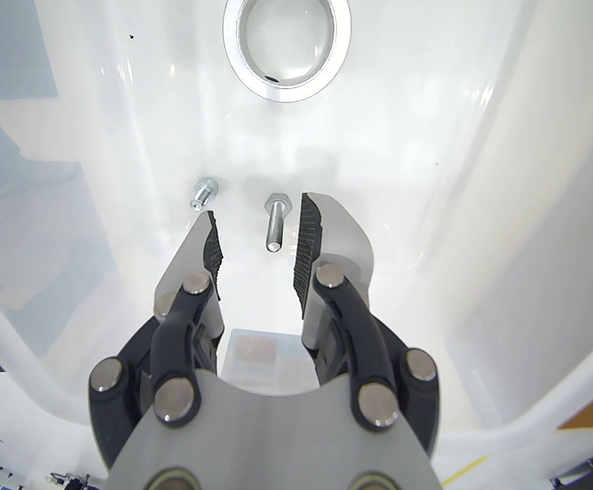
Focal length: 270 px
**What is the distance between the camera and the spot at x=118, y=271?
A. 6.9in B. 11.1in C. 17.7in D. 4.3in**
A

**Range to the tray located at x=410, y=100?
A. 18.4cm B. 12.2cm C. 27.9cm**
B

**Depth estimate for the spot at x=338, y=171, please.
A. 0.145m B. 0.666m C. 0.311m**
A

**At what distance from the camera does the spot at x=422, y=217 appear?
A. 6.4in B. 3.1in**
A

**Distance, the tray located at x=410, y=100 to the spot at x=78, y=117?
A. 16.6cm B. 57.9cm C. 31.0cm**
A

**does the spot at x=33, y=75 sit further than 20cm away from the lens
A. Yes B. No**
B

